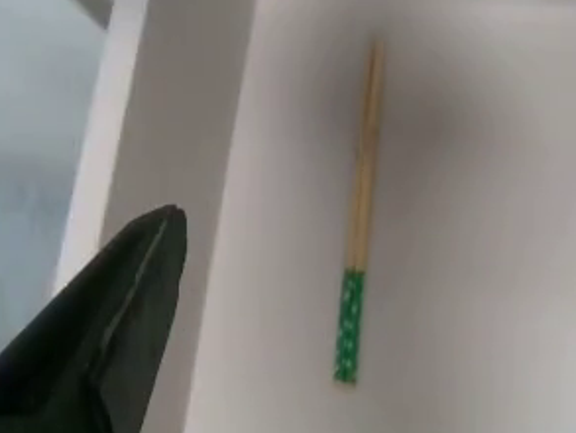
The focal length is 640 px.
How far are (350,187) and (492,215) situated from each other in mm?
98

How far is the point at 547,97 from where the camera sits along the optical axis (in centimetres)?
41.9

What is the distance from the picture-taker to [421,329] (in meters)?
0.410

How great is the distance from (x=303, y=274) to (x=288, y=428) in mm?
100

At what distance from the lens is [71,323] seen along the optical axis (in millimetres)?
96

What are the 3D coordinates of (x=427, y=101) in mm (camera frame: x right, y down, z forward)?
(97, -80, 440)

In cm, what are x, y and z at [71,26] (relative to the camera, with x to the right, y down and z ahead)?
(-11.2, -10.0, 36.5)

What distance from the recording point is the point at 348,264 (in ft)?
1.407

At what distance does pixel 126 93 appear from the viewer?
0.333 metres

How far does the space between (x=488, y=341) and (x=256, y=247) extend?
16.7 centimetres

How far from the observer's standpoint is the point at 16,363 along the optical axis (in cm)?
8.8

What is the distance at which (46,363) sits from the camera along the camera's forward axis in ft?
0.297

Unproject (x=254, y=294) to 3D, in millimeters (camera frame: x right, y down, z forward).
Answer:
(-21, 52, 438)

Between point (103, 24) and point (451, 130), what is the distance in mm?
223

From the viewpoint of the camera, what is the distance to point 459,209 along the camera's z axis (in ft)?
1.382

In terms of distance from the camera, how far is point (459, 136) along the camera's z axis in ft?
1.411

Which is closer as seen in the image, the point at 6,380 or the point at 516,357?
the point at 6,380

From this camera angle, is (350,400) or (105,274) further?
(350,400)

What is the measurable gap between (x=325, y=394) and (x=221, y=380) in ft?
0.227

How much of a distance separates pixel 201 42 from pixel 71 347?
1.085 feet

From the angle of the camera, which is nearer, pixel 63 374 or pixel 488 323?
pixel 63 374
